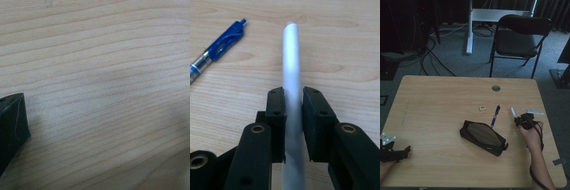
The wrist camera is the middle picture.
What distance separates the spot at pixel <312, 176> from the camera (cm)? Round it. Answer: 11 cm
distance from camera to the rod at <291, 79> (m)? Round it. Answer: 0.11 m
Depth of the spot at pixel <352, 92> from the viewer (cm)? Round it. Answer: 14 cm
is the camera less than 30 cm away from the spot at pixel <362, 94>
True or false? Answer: true
